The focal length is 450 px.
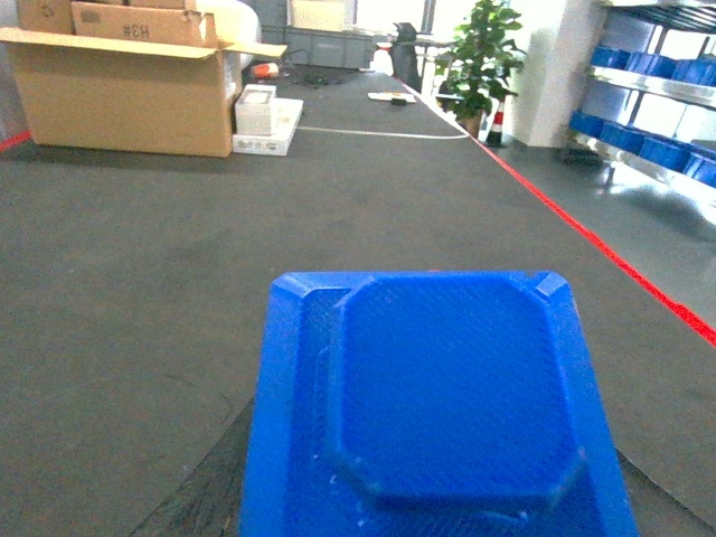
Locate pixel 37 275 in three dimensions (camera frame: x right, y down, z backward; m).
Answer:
(-0.466, -0.005, -0.632)

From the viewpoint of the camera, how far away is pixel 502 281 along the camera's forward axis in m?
0.070

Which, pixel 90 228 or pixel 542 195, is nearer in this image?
pixel 90 228

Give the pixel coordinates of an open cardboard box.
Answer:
(124, 91)

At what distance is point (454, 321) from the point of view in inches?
2.63

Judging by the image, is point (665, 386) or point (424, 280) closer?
point (424, 280)

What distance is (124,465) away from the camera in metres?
0.393

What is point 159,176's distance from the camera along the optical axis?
99.7cm

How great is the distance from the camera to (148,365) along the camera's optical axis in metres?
0.499

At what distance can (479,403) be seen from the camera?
6.3cm

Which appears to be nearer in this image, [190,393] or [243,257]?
[190,393]

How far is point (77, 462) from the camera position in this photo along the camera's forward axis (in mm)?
392

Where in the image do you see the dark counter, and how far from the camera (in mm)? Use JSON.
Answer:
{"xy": [135, 257], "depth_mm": 698}

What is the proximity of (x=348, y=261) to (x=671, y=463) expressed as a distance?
501 millimetres

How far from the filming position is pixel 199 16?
98.8 centimetres

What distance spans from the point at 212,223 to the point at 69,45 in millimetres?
496

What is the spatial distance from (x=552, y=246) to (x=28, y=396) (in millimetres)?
839

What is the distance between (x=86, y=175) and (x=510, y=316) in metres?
1.116

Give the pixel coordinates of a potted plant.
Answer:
[483,57]

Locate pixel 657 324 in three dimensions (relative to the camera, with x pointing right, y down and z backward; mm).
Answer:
(430, 69, -674)
